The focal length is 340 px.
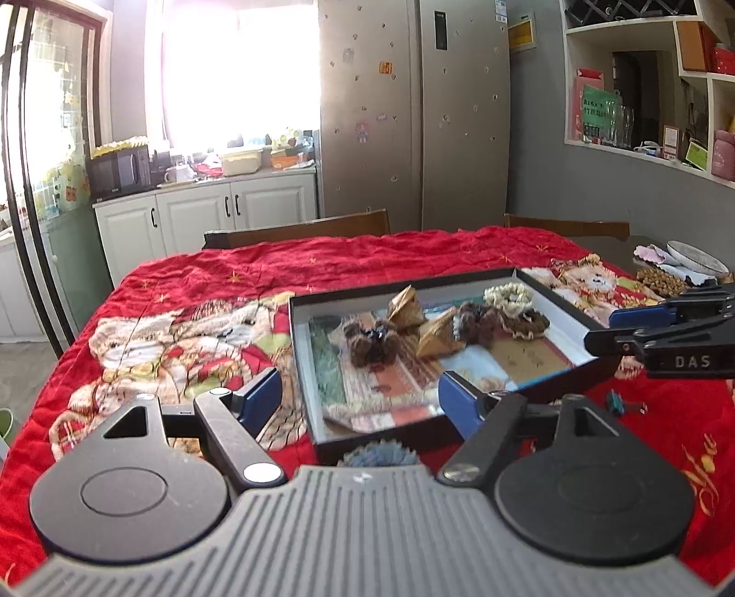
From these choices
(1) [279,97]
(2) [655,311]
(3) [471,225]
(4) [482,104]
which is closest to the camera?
(2) [655,311]

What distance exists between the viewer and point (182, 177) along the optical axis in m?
1.68

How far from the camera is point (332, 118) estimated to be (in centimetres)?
129.0

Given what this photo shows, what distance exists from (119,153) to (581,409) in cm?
214.3

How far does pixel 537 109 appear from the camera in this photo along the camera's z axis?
1276 millimetres

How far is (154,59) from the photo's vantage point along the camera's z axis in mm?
1551

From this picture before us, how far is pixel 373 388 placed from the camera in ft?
0.98

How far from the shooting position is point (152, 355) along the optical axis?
34.4 centimetres

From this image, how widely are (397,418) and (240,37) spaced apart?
238.8 cm

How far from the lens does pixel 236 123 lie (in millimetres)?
1916

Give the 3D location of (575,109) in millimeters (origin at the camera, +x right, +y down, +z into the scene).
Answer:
(869, -749, 1056)

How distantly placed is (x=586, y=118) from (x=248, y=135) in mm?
1843

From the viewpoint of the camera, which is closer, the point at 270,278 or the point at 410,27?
the point at 270,278

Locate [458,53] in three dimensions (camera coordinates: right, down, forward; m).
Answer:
(0.425, -1.076, 1.227)

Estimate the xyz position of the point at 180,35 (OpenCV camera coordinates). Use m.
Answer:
(-1.228, -1.721, 1.556)

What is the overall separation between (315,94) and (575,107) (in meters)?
1.15

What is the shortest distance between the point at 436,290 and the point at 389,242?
0.24 meters

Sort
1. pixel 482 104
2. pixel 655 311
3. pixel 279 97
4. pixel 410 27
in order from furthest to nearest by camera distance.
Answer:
pixel 279 97, pixel 482 104, pixel 410 27, pixel 655 311

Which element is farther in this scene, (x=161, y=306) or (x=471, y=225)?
(x=471, y=225)

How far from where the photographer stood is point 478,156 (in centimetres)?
146.2

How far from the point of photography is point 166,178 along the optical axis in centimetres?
168.3

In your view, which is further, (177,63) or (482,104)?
(177,63)

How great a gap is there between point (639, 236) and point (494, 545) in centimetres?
118.2
